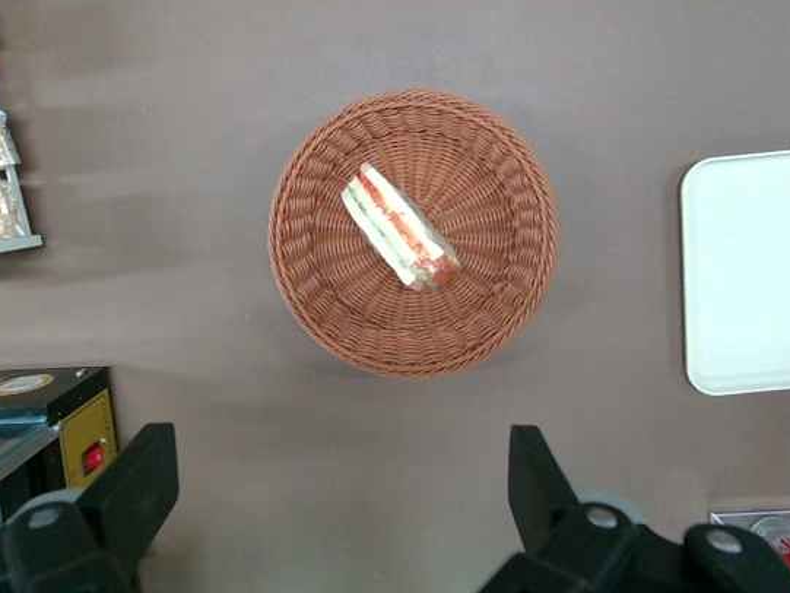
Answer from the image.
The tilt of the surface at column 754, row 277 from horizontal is 0 degrees.
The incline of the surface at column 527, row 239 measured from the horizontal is 58 degrees.
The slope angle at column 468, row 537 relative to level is 0 degrees.
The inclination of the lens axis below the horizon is 78 degrees.
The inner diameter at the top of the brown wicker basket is 27.4 centimetres.
